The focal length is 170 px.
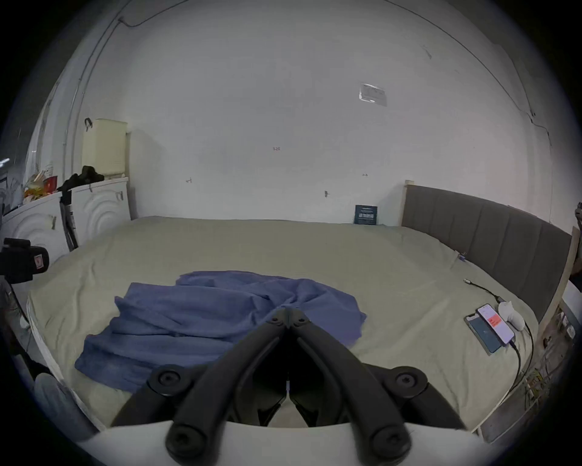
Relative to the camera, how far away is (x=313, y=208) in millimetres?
1141

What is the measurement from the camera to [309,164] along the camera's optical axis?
41.49 inches

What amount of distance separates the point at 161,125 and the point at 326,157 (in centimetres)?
129.0

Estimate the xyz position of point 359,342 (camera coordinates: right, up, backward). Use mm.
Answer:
(127, -201, -263)

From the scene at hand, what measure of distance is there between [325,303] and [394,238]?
0.685 m

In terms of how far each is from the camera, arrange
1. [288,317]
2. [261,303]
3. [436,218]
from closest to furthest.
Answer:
1. [288,317]
2. [261,303]
3. [436,218]

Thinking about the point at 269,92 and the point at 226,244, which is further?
the point at 269,92

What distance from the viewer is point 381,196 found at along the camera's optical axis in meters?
1.112

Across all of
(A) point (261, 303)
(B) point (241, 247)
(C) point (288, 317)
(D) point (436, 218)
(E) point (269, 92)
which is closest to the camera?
(C) point (288, 317)

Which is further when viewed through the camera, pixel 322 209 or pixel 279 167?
pixel 322 209

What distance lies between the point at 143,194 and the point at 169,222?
1.734 feet

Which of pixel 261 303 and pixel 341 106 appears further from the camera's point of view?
pixel 341 106

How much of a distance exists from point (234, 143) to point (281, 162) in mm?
346

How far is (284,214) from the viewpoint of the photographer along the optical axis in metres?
1.149

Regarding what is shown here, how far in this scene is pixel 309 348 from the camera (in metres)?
0.067

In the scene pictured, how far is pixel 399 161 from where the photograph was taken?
1.028m

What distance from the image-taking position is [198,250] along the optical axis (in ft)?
1.919

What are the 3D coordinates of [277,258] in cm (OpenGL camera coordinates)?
(-4.7, -8.4, -57.1)

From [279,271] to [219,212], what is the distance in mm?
838

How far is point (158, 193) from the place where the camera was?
1081 mm

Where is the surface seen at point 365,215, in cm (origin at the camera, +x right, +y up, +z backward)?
(53.3, 12.6, -115.4)

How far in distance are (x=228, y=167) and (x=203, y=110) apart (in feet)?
1.600

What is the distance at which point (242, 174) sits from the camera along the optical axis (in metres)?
1.064
